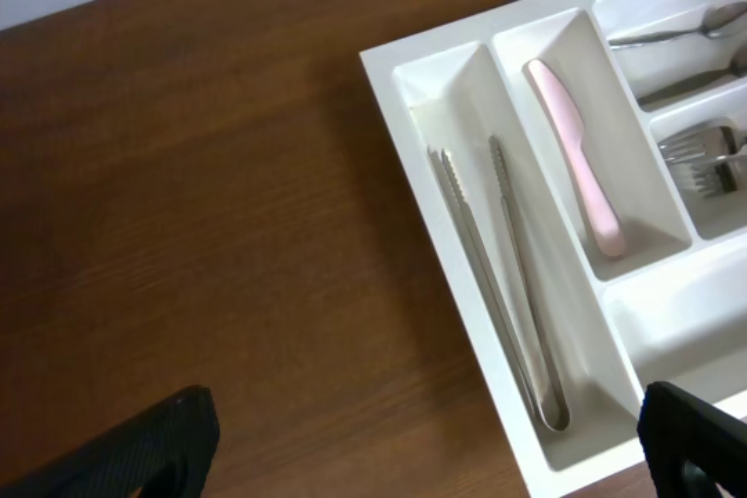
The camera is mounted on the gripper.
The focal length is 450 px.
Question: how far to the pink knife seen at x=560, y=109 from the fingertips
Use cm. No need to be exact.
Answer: about 33 cm

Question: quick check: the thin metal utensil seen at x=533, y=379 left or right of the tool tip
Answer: right

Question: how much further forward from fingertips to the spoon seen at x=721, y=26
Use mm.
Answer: about 360 mm

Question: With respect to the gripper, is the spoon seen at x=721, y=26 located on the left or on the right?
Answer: right

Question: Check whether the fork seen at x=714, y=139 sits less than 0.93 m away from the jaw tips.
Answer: yes

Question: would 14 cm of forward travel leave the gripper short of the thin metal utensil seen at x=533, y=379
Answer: yes

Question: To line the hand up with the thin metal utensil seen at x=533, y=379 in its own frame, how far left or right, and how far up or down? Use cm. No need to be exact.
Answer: right by 8 cm, down by 17 cm

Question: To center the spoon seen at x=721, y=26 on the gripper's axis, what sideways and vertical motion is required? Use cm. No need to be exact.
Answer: right by 25 cm, up by 8 cm

